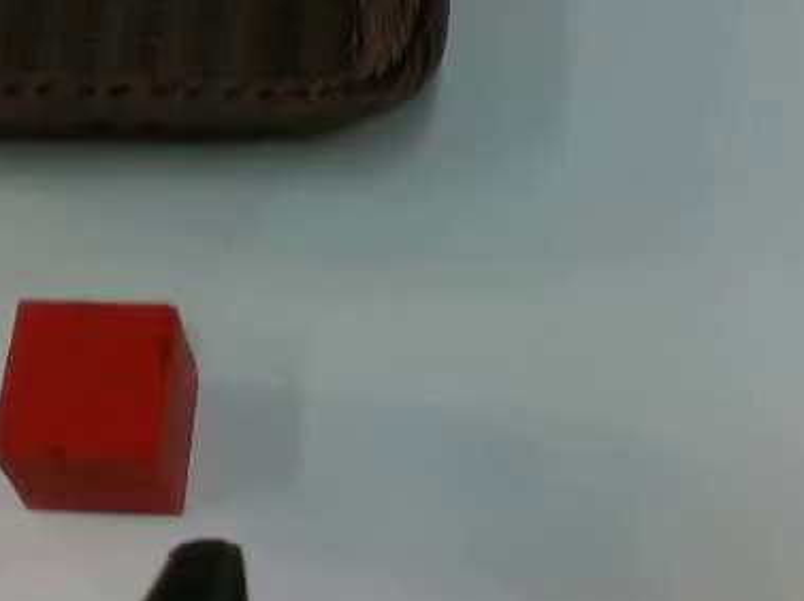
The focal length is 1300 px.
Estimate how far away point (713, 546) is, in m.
0.38
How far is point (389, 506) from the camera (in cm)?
39.4
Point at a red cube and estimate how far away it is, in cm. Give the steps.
Pixel: (94, 403)
Edge pixels: (90, 510), (99, 303)
Size in the image = sqrt((99 - 90)^2 + (510 - 303)^2) = 207 px
Physical size: about 6.3 cm
Depth = focal length * physical size / size in the image = 1300 * 6.3 / 207 = 39.6 cm
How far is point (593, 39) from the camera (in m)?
0.49
